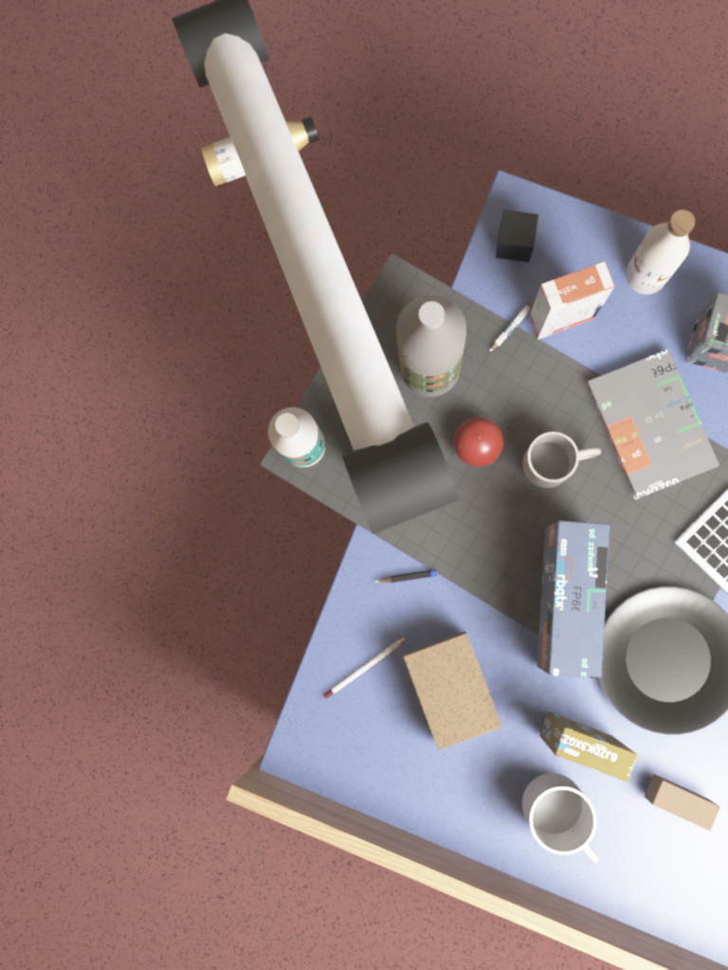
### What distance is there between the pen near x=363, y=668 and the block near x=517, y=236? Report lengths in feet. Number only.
2.1

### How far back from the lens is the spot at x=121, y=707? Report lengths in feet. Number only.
7.2

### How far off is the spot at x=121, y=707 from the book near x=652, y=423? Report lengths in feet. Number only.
4.0

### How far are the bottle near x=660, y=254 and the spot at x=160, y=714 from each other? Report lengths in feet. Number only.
4.3

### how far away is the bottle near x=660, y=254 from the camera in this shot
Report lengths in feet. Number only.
4.8

